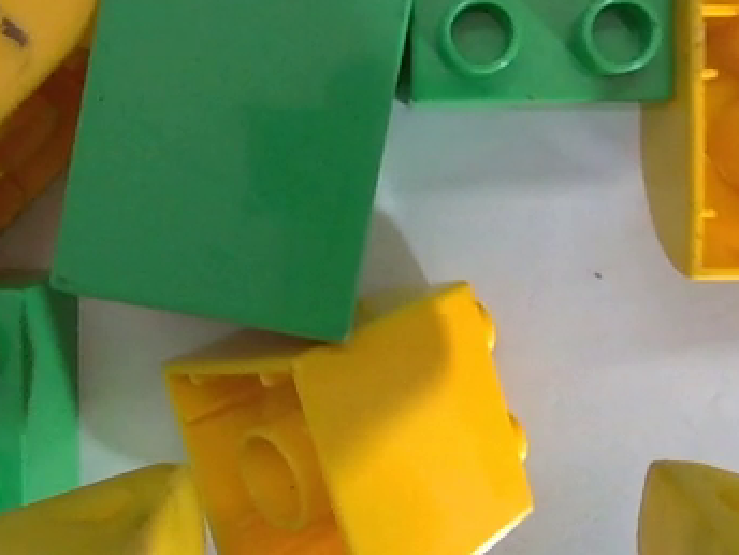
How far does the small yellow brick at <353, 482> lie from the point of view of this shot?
The small yellow brick at <353, 482> sits 3.7in from the camera.

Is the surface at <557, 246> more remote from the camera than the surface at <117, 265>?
Yes.

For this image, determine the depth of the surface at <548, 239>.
The estimated depth of the surface at <548, 239> from the camera is 4.7in.

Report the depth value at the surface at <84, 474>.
Seen from the camera, the surface at <84, 474> lies at a depth of 4.9in.

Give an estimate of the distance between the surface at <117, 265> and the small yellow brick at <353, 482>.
The actual distance between the surface at <117, 265> and the small yellow brick at <353, 482> is close to 1.3in.

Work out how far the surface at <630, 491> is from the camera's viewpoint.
The camera is separated from the surface at <630, 491> by 4.9in.

